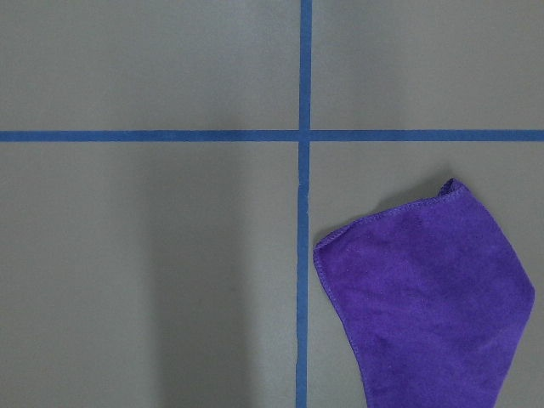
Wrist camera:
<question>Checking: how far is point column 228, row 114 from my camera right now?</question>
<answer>Roughly 0.350 m</answer>
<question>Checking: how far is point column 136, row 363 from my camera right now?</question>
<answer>Roughly 0.364 m</answer>
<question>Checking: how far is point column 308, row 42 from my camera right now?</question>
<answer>Roughly 0.344 m</answer>
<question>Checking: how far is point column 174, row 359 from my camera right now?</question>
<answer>Roughly 0.362 m</answer>
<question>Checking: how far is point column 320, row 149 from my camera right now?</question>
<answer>Roughly 0.348 m</answer>
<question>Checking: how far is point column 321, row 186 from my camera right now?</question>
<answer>Roughly 0.350 m</answer>
